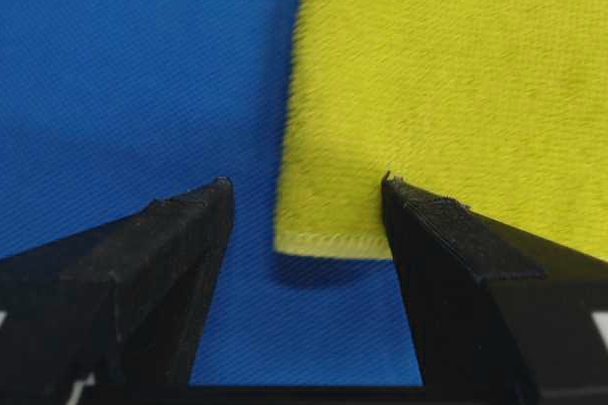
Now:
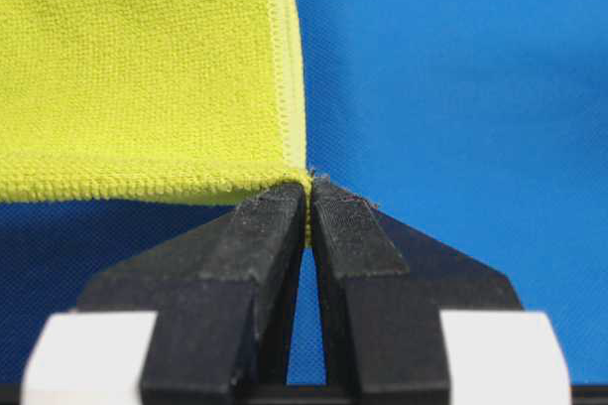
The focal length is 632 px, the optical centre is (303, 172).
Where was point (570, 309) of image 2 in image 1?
out of view
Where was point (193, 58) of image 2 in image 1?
out of view
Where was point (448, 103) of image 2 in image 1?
out of view
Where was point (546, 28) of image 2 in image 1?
out of view
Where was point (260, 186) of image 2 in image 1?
moved
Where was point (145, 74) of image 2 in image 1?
out of view
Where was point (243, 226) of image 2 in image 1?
on the gripper
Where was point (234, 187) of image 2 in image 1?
moved
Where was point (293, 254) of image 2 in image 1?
on the gripper
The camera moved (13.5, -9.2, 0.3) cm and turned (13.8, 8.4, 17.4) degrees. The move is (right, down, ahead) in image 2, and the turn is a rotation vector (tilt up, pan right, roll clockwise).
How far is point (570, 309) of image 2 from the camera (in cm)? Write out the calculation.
Same point in image 1: out of view, so can't triangulate
Estimated depth ≈ 17.4 cm
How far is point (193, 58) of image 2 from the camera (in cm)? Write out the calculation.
Same point in image 1: out of view, so can't triangulate
Estimated depth ≈ 16.9 cm
